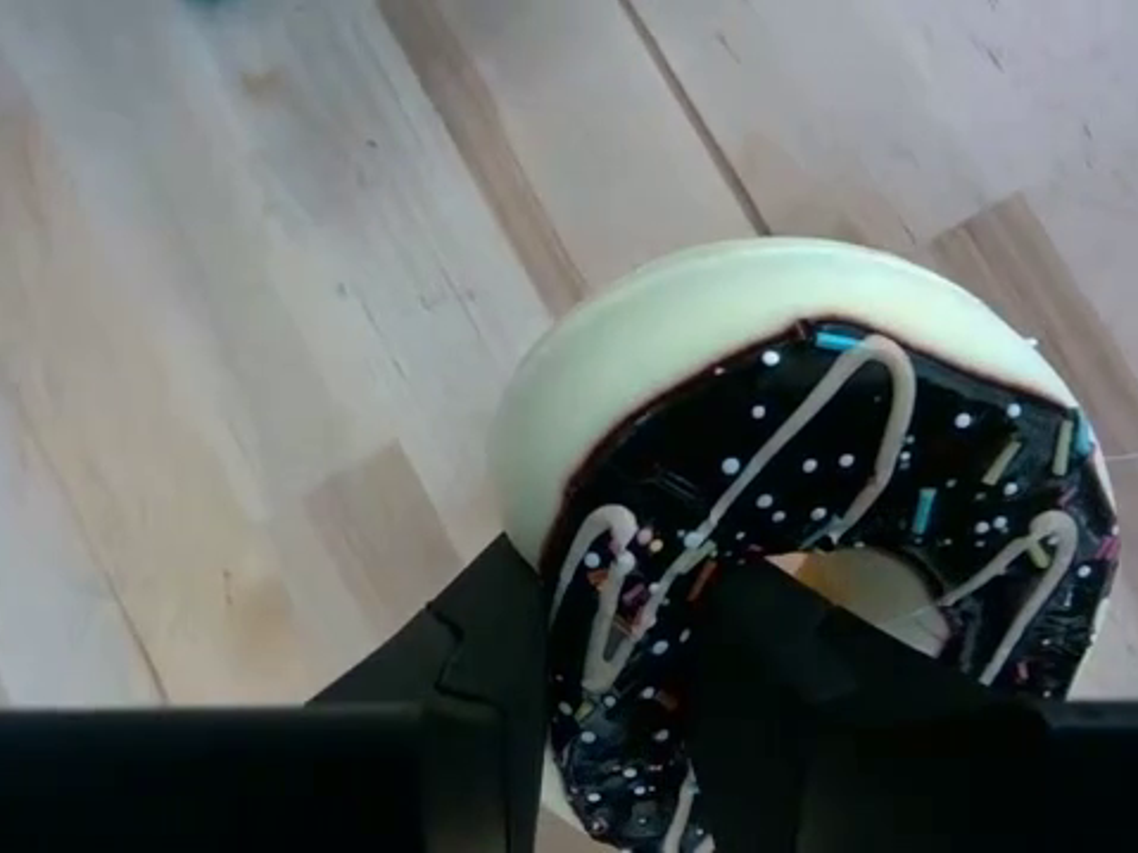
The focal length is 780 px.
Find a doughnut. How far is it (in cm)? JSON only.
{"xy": [785, 405], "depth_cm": 7.3}
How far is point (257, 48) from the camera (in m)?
0.174
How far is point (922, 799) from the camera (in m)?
0.045
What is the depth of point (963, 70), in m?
0.139
